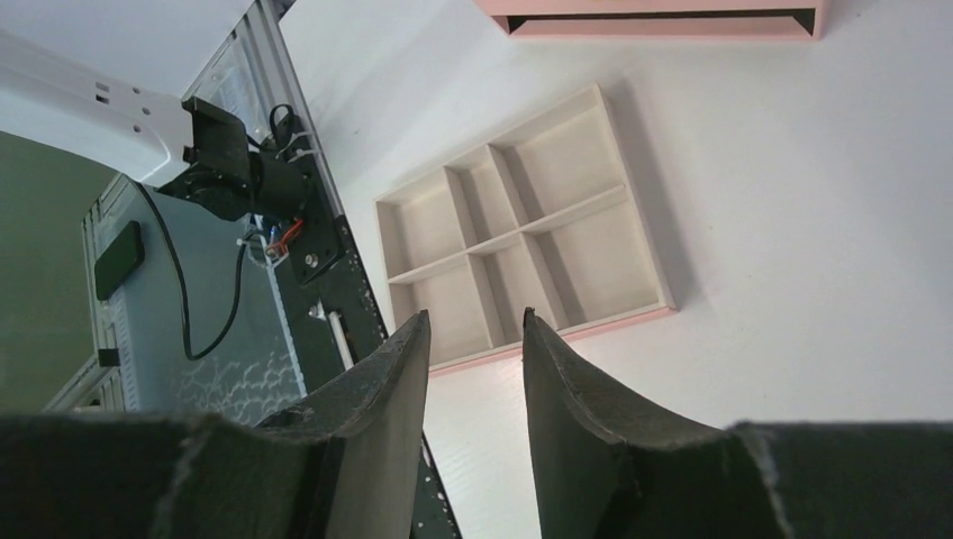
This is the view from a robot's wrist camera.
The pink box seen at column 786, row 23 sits 293 mm from the gripper's fingertips.
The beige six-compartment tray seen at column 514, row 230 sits 214 mm from the gripper's fingertips.
